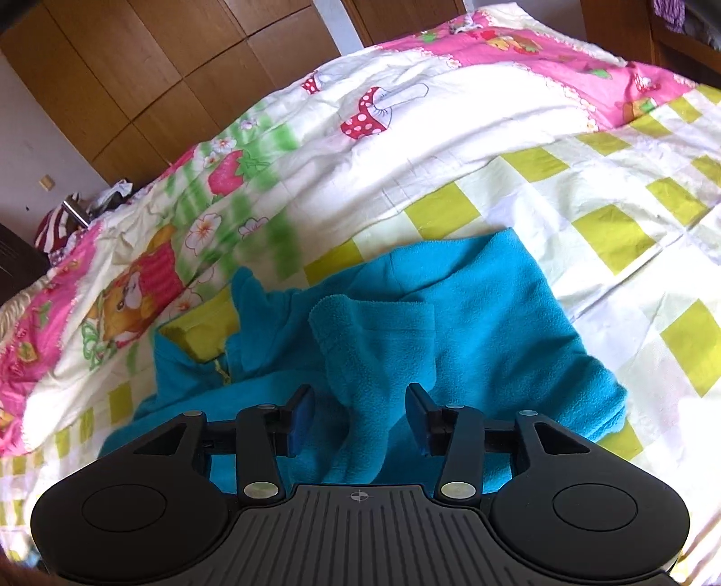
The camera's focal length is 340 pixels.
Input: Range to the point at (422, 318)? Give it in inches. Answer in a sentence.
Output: Seen from the camera, the point at (422, 318) lies at a depth of 8.5 inches.
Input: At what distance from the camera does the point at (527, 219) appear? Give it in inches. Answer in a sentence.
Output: In this image, the depth of the point at (527, 219) is roughly 9.6 inches.
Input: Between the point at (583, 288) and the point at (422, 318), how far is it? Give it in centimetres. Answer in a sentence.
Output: The point at (422, 318) and the point at (583, 288) sit about 12.3 centimetres from each other.
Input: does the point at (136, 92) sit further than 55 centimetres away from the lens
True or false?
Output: True
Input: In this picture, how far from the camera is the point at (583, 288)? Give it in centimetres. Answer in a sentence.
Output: The range from the camera to the point at (583, 288) is 20.5 centimetres.
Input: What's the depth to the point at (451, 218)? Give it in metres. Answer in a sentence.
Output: The z-distance from the camera to the point at (451, 218) is 0.281 metres.
